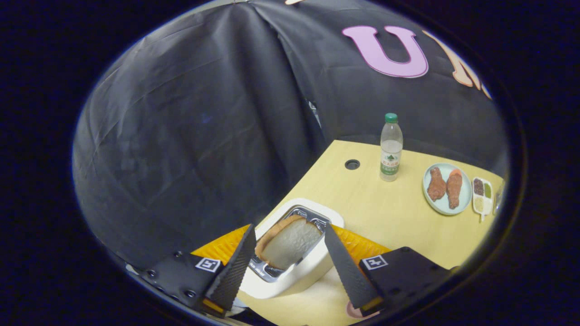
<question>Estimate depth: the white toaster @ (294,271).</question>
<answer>13.8cm or so.</answer>
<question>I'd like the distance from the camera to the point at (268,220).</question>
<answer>Roughly 23.5cm.</answer>
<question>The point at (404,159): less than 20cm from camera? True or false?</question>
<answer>false</answer>
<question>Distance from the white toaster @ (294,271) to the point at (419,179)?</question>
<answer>My estimate is 44.4cm.</answer>
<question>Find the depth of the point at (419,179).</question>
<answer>Estimated at 33.2cm.</answer>
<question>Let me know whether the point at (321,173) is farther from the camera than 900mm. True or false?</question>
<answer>false</answer>
